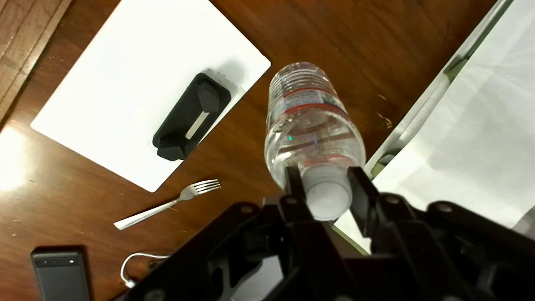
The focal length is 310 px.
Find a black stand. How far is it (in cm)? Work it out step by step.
Location: (186, 110)
Opposite edges: (164, 158), (222, 75)
Size in the image = √((222 - 164)² + (158 - 75)²) = 101 px
Physical size ≈ 15.0 cm
Depth = focal length × physical size / size in the image = 310 × 15.0 / 101 = 46.0 cm
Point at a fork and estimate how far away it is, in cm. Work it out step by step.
Location: (188, 192)
Opposite edges: (114, 225), (218, 180)
Size in the image = √((218 - 114)² + (225 - 180)²) = 113 px
Physical size ≈ 20.6 cm
Depth = focal length × physical size / size in the image = 310 × 20.6 / 113 = 56.5 cm
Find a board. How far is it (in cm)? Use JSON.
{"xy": [117, 83], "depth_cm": 43.3}
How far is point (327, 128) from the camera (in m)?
0.19
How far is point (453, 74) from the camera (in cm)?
52.5
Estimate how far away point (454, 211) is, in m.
0.12
